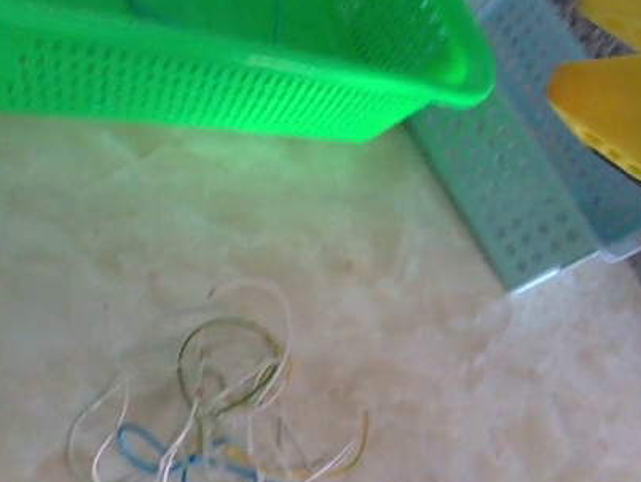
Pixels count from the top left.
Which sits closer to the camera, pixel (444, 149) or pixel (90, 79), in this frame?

pixel (90, 79)

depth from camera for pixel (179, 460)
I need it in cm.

27.4

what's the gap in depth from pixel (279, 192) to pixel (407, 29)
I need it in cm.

7.8

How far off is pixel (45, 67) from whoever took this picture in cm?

27.7

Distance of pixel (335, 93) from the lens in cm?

36.9

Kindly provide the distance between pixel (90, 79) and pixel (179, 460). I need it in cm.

18.1

